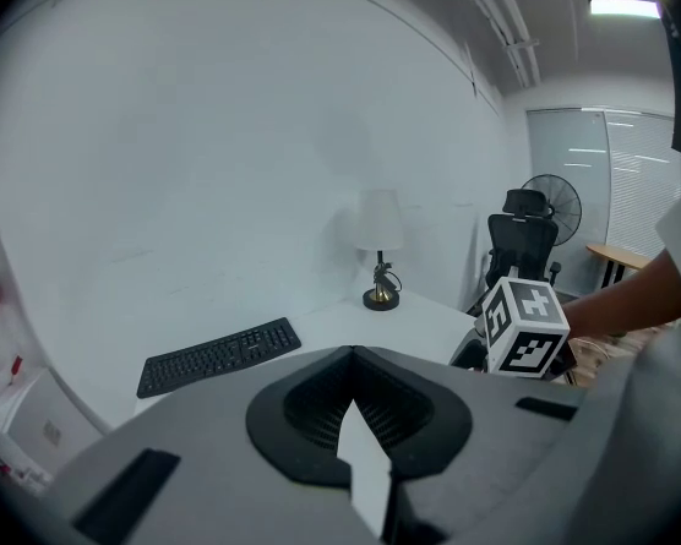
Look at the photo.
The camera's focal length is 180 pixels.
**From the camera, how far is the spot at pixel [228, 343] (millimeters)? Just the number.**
466

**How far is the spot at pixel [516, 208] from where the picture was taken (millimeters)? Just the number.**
968

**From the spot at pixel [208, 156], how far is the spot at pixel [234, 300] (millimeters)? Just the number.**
389

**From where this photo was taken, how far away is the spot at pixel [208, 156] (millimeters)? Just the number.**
355

